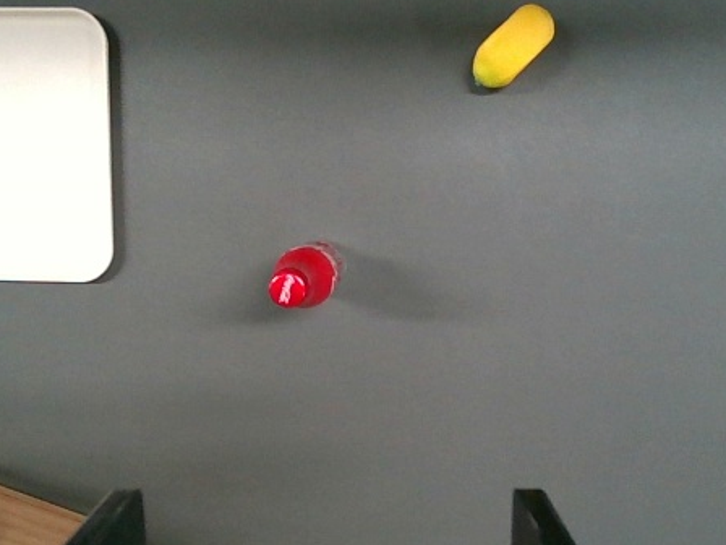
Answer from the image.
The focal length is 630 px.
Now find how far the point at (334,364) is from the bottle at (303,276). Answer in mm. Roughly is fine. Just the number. 205
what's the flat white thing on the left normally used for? holding or carrying items
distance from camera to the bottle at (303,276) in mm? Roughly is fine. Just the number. 452
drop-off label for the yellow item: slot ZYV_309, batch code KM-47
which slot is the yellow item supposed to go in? the yellow item should go in slot ZYV_309.
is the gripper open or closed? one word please open
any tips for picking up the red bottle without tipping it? grip gently around its sides
